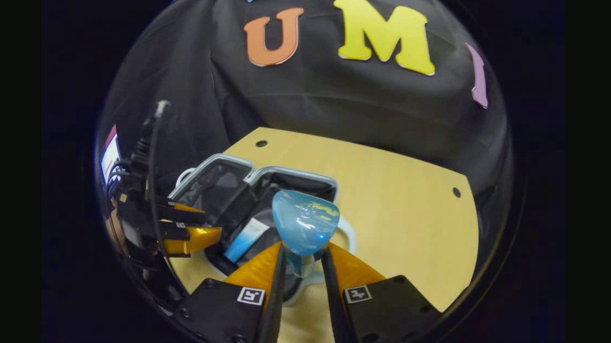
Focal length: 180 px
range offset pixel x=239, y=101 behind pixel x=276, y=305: 0.662 metres
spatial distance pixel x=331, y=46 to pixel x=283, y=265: 0.762 metres
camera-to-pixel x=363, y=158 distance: 0.630 metres
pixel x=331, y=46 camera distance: 0.527 metres
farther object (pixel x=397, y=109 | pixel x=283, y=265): pixel x=397, y=109
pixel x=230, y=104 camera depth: 0.735 metres
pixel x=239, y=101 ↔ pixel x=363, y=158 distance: 0.606 metres
